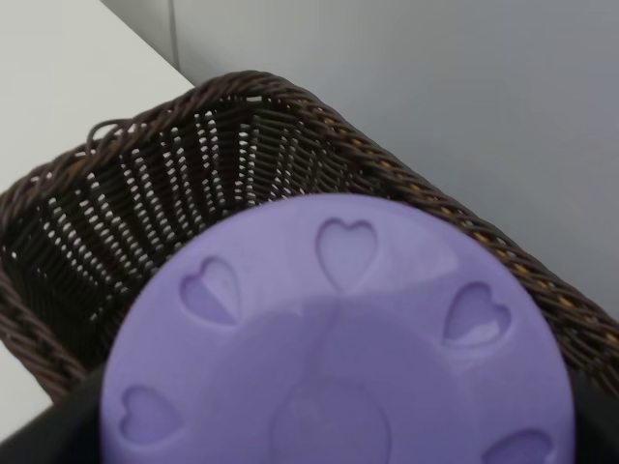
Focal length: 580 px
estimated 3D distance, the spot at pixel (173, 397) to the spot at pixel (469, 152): 328 millimetres
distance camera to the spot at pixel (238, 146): 356 millimetres
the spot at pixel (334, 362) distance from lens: 80 millimetres
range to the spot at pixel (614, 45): 276 millimetres
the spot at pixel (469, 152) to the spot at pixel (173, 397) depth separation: 295 millimetres
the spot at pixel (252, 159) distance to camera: 365 millimetres
